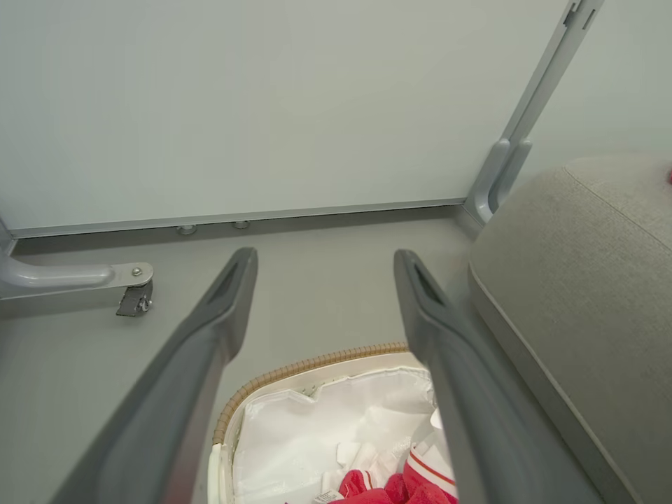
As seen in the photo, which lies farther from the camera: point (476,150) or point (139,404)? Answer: point (476,150)
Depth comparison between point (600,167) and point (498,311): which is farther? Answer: Point (498,311) is the more distant one.
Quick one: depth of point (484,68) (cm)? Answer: Depth: 61.9 cm.
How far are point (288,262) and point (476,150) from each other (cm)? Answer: Roughly 47.8 cm in a straight line.
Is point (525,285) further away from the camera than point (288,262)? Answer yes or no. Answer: no
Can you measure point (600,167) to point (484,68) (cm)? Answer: Approximately 28.0 cm.
